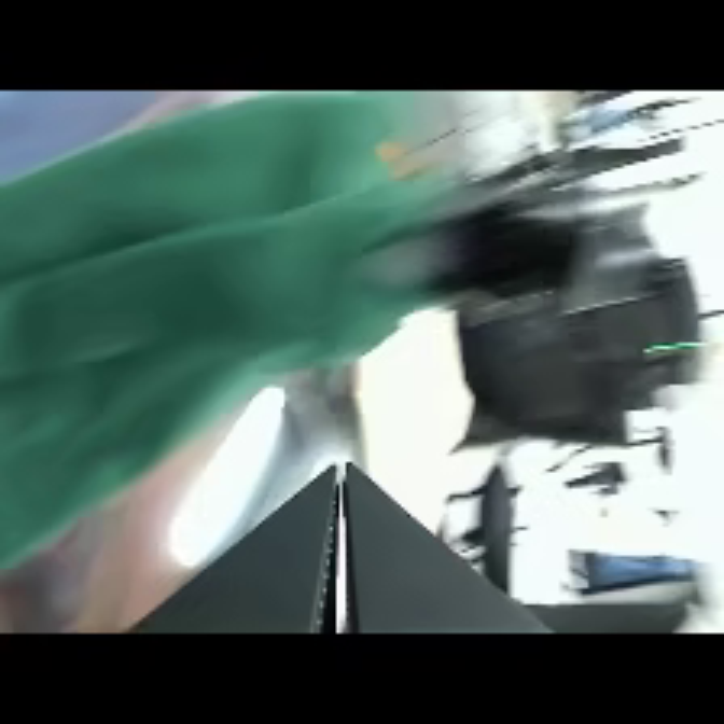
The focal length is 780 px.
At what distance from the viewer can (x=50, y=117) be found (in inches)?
19.24

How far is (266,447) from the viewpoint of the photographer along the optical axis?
2.319 ft

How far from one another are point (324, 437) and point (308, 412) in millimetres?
44

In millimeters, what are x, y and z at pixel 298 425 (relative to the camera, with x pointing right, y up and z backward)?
(-38, -50, -769)

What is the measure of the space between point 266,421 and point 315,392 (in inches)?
4.26

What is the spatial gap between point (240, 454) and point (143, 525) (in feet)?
0.456

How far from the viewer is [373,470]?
872 mm

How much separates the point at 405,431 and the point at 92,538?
0.458m

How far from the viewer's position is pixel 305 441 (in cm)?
77.8

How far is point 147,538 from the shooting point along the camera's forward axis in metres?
0.544

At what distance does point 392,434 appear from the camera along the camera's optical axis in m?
0.875

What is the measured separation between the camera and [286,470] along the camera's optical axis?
73.8cm

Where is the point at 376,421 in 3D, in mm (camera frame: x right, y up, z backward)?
(43, -52, -856)

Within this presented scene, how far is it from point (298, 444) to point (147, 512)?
0.242 metres

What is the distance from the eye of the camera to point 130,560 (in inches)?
20.72

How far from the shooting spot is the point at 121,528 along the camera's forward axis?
0.519 m

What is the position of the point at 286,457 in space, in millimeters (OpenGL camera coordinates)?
(-49, -79, -740)

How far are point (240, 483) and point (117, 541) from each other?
0.160 metres
